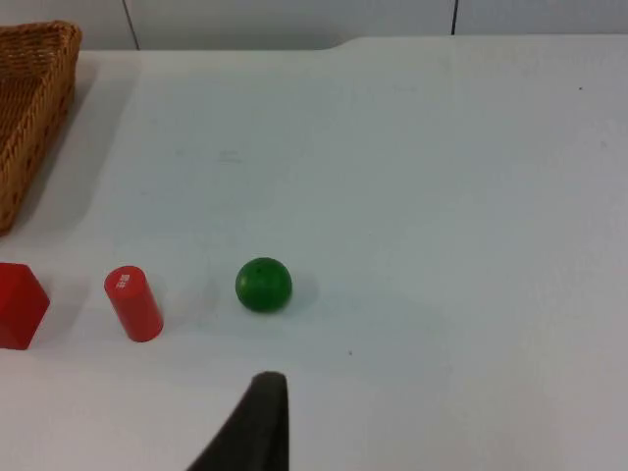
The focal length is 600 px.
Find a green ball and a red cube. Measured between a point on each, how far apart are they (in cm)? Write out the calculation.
Green ball: pixel (263, 285), depth ≈ 44.4 cm
Red cube: pixel (18, 305), depth ≈ 44.6 cm
Offset across the image ≈ 18.1 cm
Depth offset = 44.6 - 44.4 = 0.2 cm
Straight-line distance = sqrt(offset across the image^2 + depth offset^2) = sqrt(18.1^2 + 0.2^2) = 18.1 cm
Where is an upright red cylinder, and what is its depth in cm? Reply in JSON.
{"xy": [133, 303], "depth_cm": 42.4}
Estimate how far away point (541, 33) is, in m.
0.724
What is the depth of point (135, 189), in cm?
57.4
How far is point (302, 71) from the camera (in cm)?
68.5
